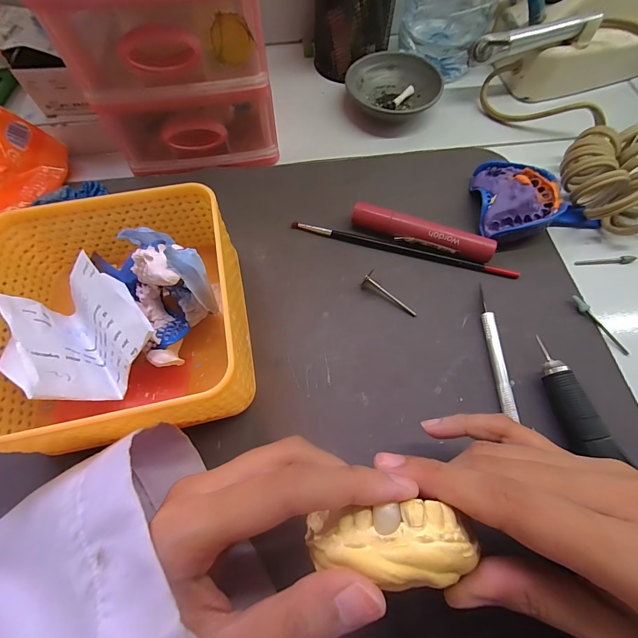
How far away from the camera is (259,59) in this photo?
22.2 centimetres

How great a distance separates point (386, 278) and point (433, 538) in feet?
0.546

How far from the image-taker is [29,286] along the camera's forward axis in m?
0.200

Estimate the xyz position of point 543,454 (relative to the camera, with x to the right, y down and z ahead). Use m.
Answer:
(0.089, 0.054, 0.126)

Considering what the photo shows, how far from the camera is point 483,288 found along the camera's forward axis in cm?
23.1

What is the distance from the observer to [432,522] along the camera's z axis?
10.6 centimetres

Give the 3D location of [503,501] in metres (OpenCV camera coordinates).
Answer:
(0.060, 0.059, 0.103)

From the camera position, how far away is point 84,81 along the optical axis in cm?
21.6

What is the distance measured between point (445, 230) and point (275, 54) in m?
0.293

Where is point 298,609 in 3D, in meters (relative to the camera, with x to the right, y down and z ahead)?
(-0.006, 0.090, 0.098)

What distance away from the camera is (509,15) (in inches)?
12.26

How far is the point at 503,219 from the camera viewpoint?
24.0 centimetres

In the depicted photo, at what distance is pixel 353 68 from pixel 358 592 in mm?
378

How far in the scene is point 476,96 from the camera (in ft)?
1.041

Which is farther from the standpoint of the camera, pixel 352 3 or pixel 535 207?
pixel 352 3

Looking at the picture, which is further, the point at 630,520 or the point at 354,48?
the point at 354,48

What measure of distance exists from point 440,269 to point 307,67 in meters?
0.279

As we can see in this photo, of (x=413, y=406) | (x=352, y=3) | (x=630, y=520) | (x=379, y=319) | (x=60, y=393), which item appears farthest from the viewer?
(x=352, y=3)

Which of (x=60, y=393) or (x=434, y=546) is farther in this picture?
(x=60, y=393)

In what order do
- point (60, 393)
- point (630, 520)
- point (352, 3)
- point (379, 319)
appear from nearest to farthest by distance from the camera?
point (630, 520) < point (60, 393) < point (379, 319) < point (352, 3)

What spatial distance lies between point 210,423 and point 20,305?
12.0 centimetres

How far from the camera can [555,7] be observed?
11.28 inches

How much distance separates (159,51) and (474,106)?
284mm
